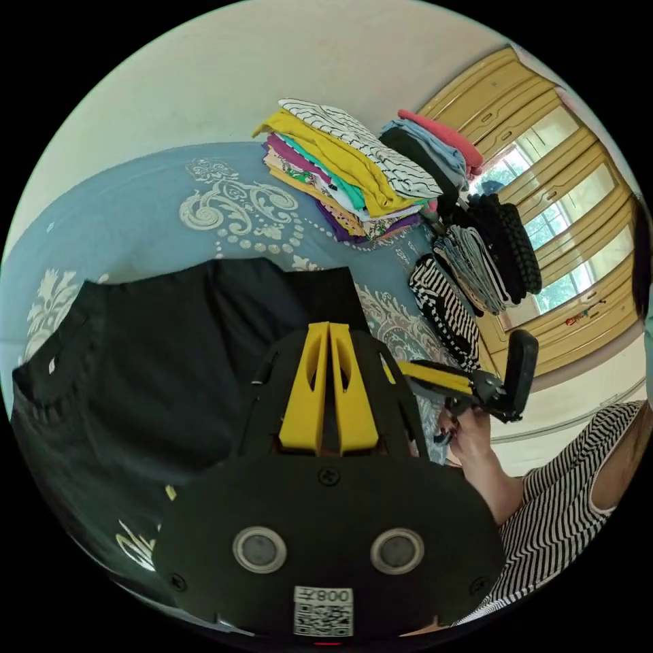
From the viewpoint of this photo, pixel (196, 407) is 18.0 cm away.
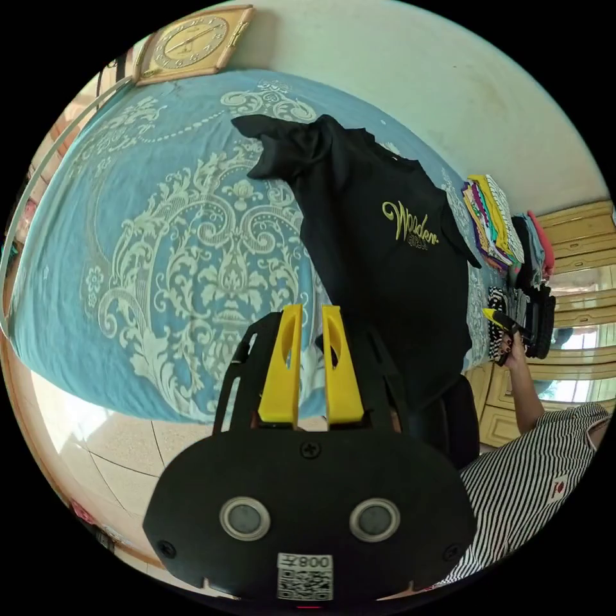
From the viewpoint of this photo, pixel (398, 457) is 4.3 cm away.
